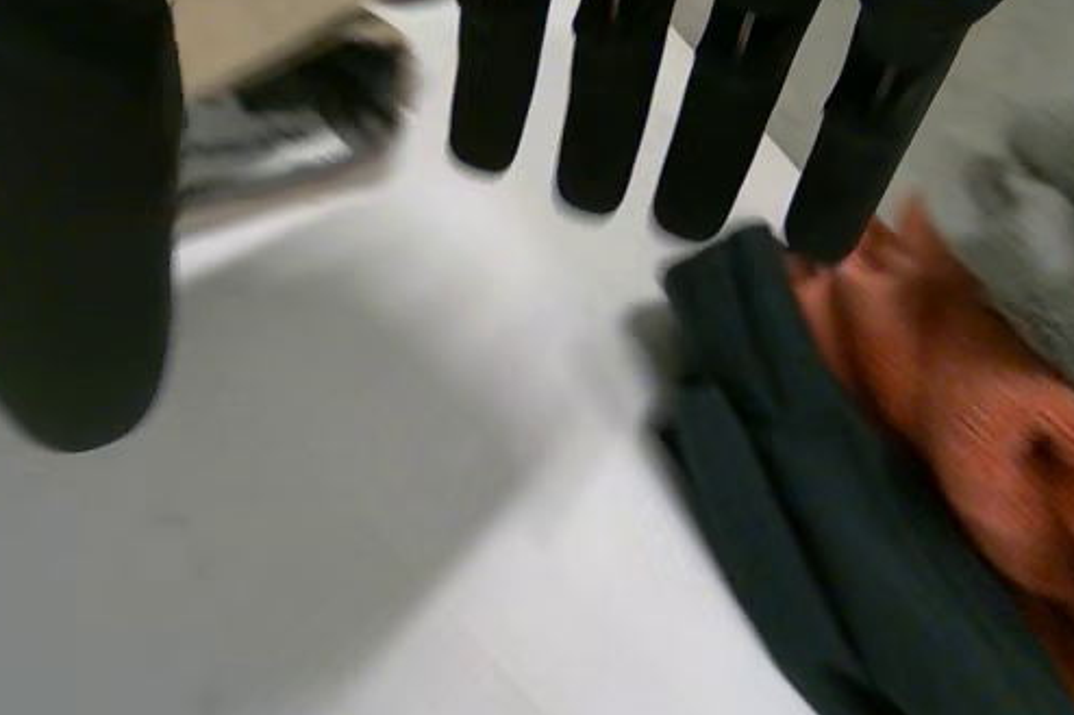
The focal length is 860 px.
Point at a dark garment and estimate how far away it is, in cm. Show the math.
Position in the image: (896, 633)
Edge pixels: (784, 670), (970, 548)
Size in the image = √((970 - 784)² + (670 - 548)²) = 222 px
True size ≈ 6.2 cm
Distance = focal length · true size / size in the image = 860 · 6.2 / 222 = 24.0 cm
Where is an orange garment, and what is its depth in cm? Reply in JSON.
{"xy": [1062, 503], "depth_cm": 21.6}
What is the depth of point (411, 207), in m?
0.261
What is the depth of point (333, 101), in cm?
25.9
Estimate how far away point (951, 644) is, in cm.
23.2
